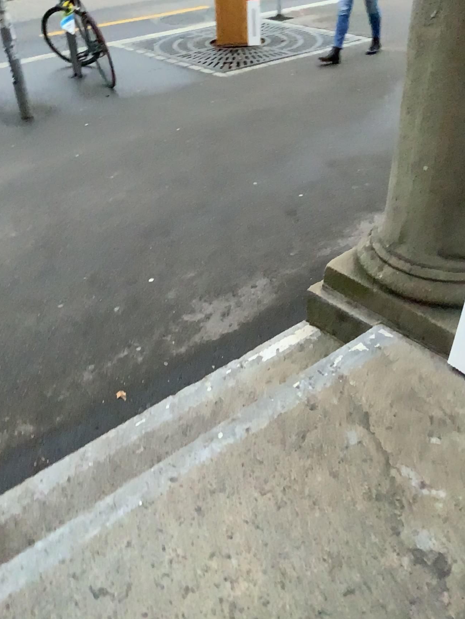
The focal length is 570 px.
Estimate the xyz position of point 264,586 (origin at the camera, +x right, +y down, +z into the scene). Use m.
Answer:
(0.07, 0.62, 1.29)

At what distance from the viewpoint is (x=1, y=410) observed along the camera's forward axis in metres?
2.06

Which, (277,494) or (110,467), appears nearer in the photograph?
(277,494)

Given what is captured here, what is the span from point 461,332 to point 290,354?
641 mm

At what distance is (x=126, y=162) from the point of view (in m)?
4.03

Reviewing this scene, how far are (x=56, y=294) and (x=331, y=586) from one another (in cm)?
187

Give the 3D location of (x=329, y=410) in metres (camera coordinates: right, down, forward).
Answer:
(0.29, 0.30, 1.71)

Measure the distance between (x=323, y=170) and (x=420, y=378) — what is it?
224 centimetres

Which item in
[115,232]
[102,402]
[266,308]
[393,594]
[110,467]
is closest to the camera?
[393,594]

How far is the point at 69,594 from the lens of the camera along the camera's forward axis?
1301mm

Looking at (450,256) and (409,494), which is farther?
(450,256)

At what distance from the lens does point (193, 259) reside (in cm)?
288

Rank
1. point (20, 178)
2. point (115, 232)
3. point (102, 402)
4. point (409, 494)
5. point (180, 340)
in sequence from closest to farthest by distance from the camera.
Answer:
point (409, 494) < point (102, 402) < point (180, 340) < point (115, 232) < point (20, 178)

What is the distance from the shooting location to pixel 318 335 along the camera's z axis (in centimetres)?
223

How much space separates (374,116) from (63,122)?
2615 mm

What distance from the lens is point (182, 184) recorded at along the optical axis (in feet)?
12.0

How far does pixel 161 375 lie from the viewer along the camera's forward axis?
2167 mm

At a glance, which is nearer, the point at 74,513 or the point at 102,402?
the point at 74,513

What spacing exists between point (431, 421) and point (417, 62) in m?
1.01

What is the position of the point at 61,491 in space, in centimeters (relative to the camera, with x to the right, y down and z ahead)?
(-51, 55, 172)

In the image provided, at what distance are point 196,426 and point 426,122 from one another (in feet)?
3.85

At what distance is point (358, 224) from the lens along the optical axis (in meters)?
3.09

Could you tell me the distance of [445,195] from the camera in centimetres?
171
